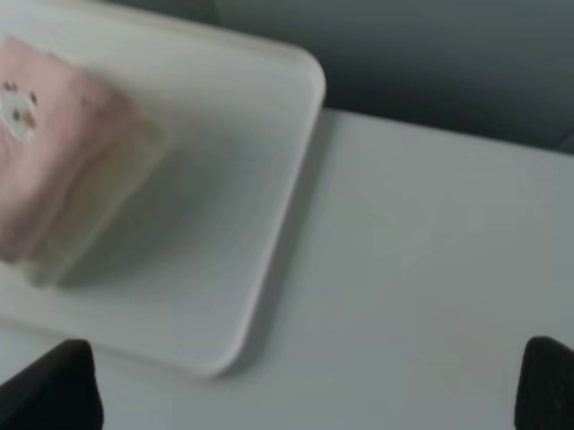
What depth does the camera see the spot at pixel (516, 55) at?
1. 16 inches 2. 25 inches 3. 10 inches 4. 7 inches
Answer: 1
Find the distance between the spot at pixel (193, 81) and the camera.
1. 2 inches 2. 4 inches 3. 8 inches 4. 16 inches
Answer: 4
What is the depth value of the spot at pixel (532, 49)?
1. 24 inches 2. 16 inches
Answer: 2
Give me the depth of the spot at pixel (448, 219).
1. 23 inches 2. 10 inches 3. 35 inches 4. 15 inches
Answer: 4
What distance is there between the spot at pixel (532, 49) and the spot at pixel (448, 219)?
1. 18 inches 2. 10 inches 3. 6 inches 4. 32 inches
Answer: 3
